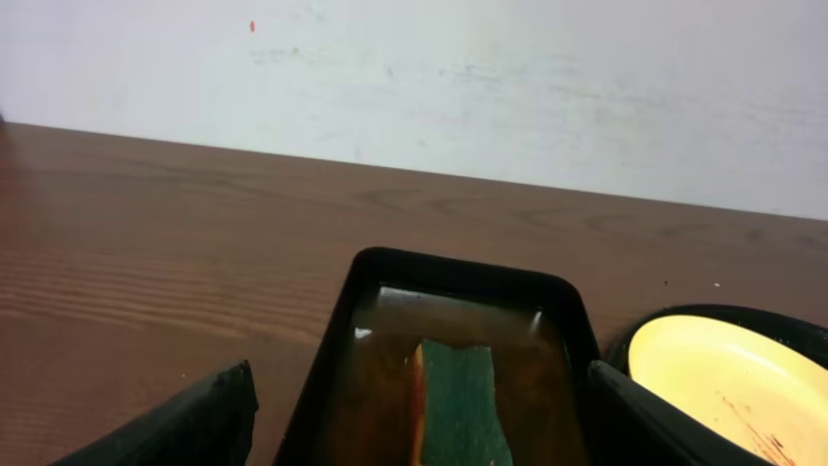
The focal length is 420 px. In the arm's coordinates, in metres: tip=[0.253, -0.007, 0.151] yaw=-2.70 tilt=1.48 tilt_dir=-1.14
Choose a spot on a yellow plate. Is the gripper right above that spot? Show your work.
Yellow plate: pixel (745, 386)
Going straight down, the gripper lands: below the image
Offset right in the image ≈ 0.279 m
Offset up in the image ≈ 0.150 m
Image right, in the arm's axes = (cos(yaw), sin(yaw)) = (cos(-2.70), sin(-2.70)) = (-0.904, -0.427)
Image up, in the arm's axes = (-sin(yaw), cos(yaw)) = (0.427, -0.904)
Move = offset right * image right + offset up * image up = 0.279 * (-0.904, -0.427) + 0.150 * (0.427, -0.904) = (-0.188, -0.255) m
New position = tip + move = (0.253, -0.007) + (-0.188, -0.255) = (0.065, -0.262) m
Distance to move = sqrt((-0.188)^2 + (-0.255)^2) = 0.317 m
Lined up (within 0.02 m)? 0.317 >= 0.02, so no
